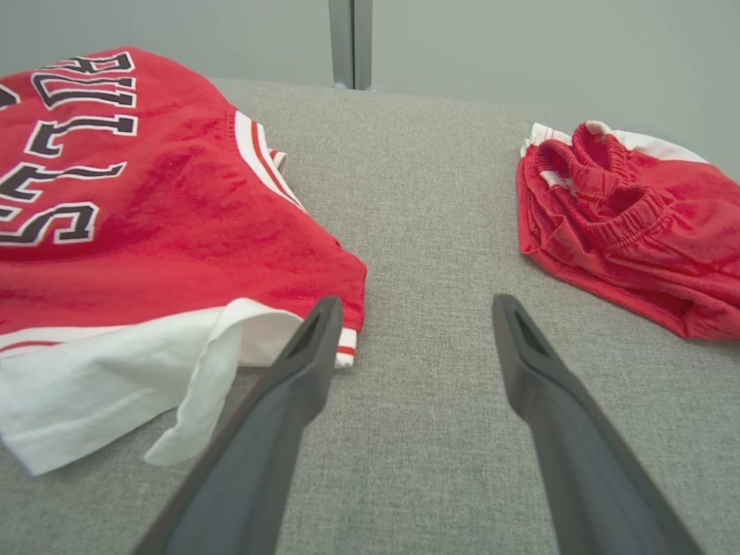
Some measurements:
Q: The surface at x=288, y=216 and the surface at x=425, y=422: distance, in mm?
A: 125 mm
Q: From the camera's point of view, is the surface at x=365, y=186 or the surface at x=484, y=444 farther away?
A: the surface at x=365, y=186
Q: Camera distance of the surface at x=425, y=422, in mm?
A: 171 mm
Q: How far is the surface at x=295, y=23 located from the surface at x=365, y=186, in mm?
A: 569 mm
